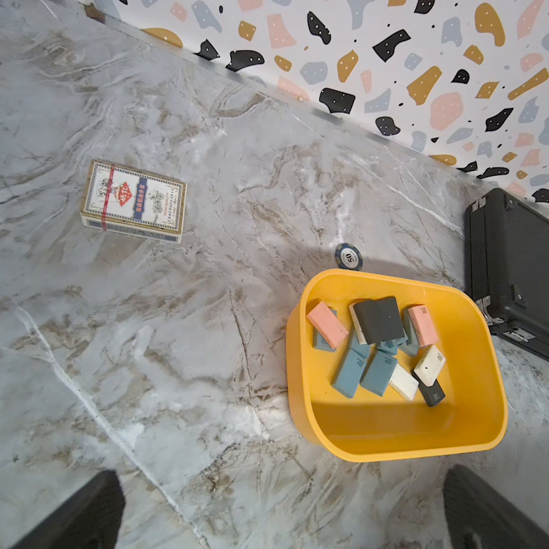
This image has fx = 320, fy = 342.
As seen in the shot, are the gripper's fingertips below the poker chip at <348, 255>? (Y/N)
Y
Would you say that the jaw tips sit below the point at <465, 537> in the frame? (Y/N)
N
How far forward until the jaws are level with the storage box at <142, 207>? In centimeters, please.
25.3 centimeters
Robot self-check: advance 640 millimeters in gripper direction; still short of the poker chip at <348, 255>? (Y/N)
N
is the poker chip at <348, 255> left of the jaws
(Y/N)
N
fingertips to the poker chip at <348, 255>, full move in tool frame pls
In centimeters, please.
Right by 8.2 centimeters, then down by 5.2 centimeters, then forward by 33.0 centimeters
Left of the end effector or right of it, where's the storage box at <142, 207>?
Left
